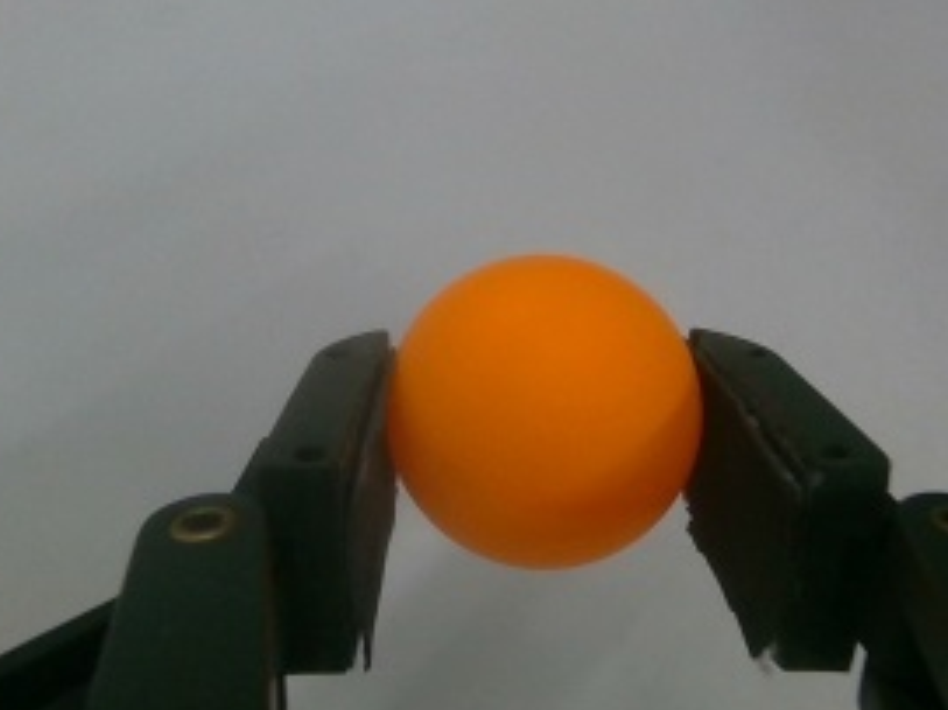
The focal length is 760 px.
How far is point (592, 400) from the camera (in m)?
0.071
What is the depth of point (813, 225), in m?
0.250
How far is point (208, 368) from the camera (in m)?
0.181
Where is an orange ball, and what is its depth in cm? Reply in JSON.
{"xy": [543, 400], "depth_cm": 7.1}
